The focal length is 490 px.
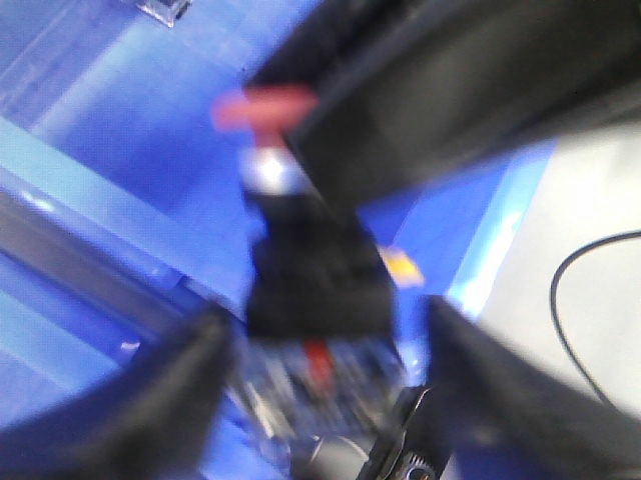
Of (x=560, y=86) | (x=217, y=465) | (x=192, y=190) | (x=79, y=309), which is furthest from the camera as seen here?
(x=192, y=190)

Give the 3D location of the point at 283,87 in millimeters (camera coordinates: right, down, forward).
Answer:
(-9, -30, 114)

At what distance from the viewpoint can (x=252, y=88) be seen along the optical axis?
0.12m

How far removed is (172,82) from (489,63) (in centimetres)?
33.7

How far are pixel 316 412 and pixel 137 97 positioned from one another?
317 mm

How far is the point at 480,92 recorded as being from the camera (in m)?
0.08

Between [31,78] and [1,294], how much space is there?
0.23 metres

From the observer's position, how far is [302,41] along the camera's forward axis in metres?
0.11

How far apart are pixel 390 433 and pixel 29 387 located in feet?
0.90

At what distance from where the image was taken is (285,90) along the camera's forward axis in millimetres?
114

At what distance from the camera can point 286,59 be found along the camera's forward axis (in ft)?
0.37

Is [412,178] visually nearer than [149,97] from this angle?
Yes

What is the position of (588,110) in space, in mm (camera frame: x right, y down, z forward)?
(45, -18, 83)

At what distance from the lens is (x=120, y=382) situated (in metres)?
0.08

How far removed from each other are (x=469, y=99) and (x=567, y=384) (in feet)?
0.16

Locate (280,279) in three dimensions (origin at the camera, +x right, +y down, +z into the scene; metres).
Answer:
(-0.009, 0.013, 0.107)

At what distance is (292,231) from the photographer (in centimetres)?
10.5

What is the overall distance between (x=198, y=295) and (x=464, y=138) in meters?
0.17

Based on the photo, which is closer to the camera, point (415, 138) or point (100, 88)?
point (415, 138)

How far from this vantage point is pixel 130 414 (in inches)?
2.95

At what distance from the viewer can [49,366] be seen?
16.7cm

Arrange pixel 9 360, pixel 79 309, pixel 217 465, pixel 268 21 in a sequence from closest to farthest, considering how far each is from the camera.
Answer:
pixel 217 465
pixel 79 309
pixel 9 360
pixel 268 21

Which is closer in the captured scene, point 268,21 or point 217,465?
point 217,465
